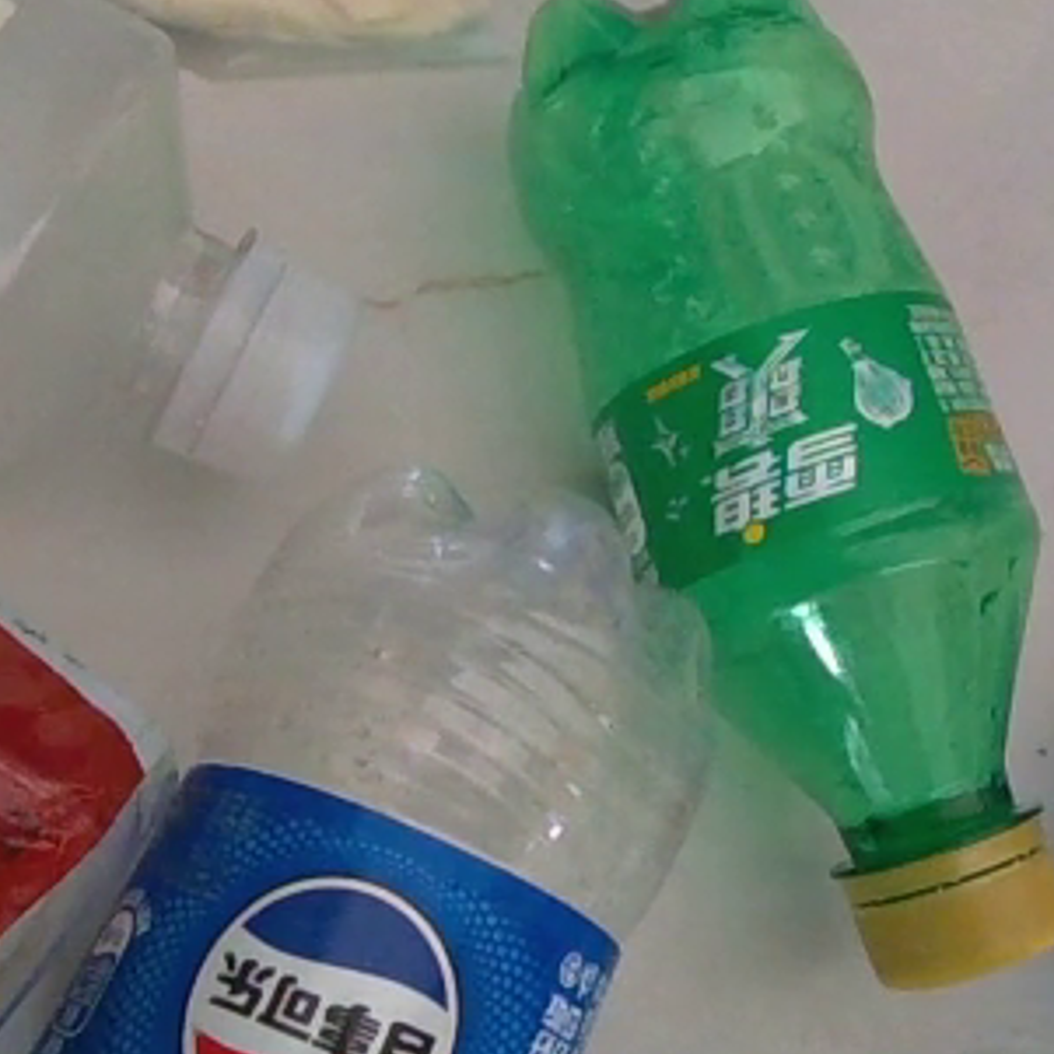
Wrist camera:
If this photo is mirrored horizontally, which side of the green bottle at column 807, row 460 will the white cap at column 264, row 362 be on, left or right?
right

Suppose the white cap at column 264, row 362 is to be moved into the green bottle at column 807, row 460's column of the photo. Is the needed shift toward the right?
yes

